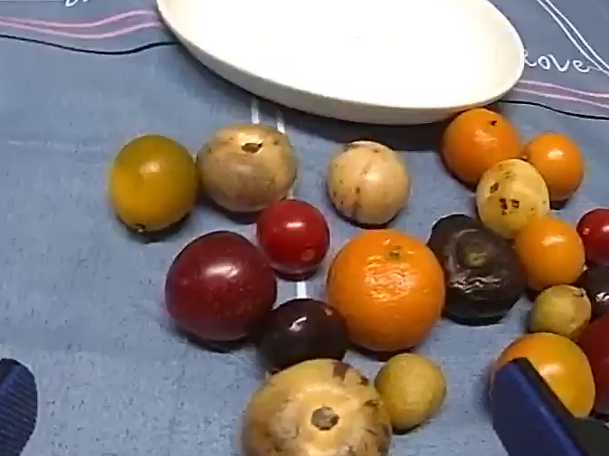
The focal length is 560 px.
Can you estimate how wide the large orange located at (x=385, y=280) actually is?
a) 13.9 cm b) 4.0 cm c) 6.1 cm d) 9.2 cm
b) 4.0 cm
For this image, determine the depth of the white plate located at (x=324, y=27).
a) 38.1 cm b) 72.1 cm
a) 38.1 cm
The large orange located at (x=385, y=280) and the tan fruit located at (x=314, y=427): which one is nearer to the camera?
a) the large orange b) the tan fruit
b) the tan fruit
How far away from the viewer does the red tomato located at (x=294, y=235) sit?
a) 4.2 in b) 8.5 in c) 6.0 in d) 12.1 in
b) 8.5 in
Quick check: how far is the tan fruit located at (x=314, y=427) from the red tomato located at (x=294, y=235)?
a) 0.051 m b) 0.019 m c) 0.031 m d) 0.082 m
d) 0.082 m
